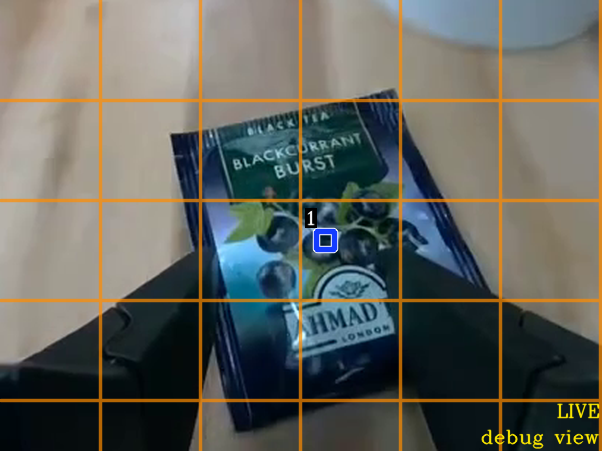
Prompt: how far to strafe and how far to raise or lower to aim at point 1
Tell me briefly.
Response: Approximately 0.1 inches right and 0.4 inches up.

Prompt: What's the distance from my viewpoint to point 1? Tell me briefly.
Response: Estimated at 4.1 inches.

